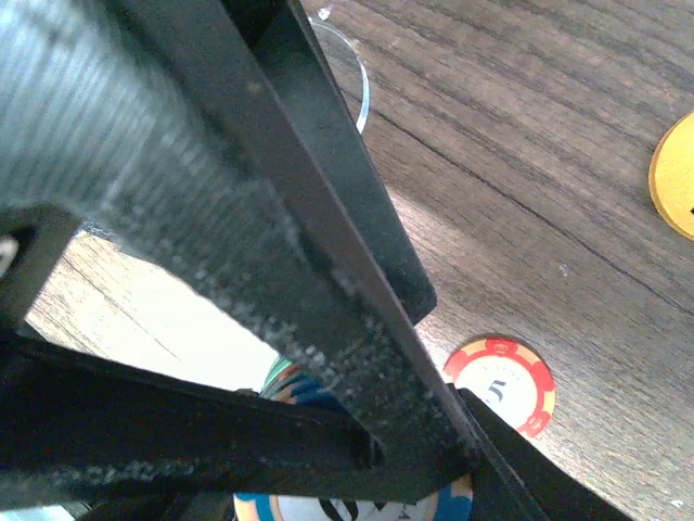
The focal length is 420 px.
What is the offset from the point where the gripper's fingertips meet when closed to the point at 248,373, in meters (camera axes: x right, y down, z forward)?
(-0.043, 0.015, 0.089)

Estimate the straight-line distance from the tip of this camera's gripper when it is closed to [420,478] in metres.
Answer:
0.028

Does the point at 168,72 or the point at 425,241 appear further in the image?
the point at 425,241

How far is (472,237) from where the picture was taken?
0.512 feet

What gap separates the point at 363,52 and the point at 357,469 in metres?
0.151

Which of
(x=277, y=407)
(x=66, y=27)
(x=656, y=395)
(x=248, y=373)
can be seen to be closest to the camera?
(x=66, y=27)

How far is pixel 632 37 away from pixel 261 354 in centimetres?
17.9

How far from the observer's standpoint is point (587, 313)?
0.483ft

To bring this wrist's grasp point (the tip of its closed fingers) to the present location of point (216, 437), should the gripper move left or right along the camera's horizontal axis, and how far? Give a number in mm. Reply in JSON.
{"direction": "left", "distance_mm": 18}

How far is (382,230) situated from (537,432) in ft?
0.387

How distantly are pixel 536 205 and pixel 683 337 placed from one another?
6.4 centimetres

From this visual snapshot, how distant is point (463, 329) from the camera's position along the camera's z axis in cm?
15.9

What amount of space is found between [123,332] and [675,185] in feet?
0.754

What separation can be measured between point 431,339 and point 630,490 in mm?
85

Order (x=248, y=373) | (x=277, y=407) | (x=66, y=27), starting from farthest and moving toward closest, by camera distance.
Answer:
(x=248, y=373), (x=277, y=407), (x=66, y=27)

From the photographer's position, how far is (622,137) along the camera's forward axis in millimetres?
141

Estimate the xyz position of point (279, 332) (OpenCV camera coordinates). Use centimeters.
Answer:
(-0.7, 0.7, 4.3)

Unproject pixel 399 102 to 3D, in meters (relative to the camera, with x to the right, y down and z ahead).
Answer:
(0.021, -0.060, 0.161)

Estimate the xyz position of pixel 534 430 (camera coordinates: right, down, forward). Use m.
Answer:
(0.068, 0.061, 0.151)

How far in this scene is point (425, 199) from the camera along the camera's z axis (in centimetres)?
16.0

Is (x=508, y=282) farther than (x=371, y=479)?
Yes

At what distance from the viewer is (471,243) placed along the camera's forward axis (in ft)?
0.513

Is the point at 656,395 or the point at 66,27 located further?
the point at 656,395

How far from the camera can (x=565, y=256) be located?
0.148 m

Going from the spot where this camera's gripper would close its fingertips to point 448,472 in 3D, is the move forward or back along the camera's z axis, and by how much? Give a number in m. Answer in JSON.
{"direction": "back", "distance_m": 0.032}

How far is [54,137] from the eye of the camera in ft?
0.090

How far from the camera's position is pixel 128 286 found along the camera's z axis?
198mm
